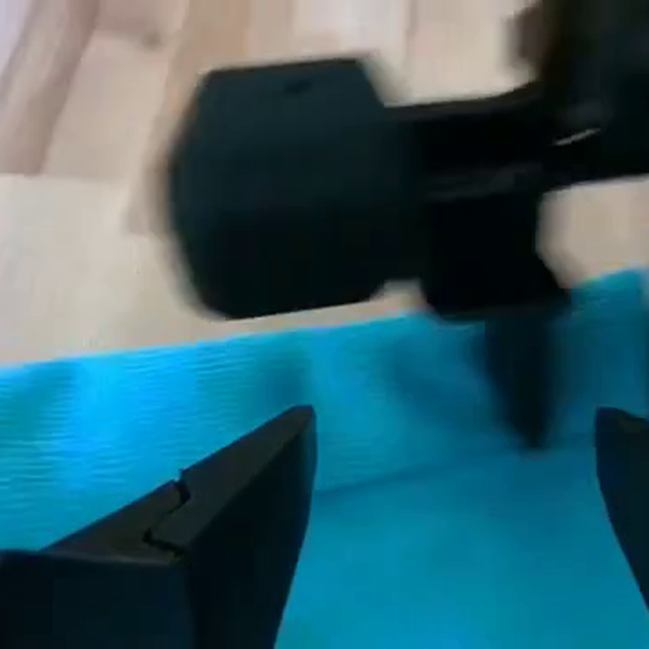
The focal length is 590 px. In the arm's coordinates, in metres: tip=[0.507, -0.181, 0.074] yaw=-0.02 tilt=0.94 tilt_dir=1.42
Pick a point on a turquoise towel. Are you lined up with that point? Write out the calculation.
Turquoise towel: at (464, 556)
Going straight down, the gripper lands at: (407, 511)
Error right in the image ≈ 0.014 m
Error up in the image ≈ -0.011 m
Image right, in the arm's axes = (cos(yaw), sin(yaw)) = (cos(-0.02), sin(-0.02)) = (1.000, -0.020)
Image up, in the arm's axes = (-sin(yaw), cos(yaw)) = (0.020, 1.000)
Move = error right × image right + error up × image up = 0.014 × (1.000, -0.020) + (-0.011) × (0.020, 1.000) = (0.014, -0.011) m
Goal = tip + move = (0.507, -0.181) + (0.014, -0.011) = (0.521, -0.192) m
Length of the move = √(0.014² + (-0.011)²) = 0.018 m
Lined up (within 0.02 m)? 0.018 < 0.02, so yes
